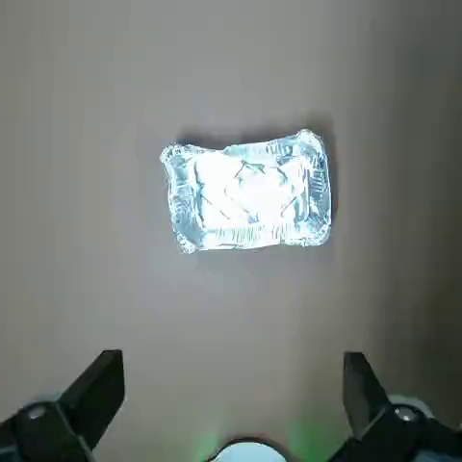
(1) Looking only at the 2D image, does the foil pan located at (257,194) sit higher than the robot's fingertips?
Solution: Yes.
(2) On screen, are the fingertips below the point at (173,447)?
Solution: No.
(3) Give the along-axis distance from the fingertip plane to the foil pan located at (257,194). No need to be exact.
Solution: 16 in.
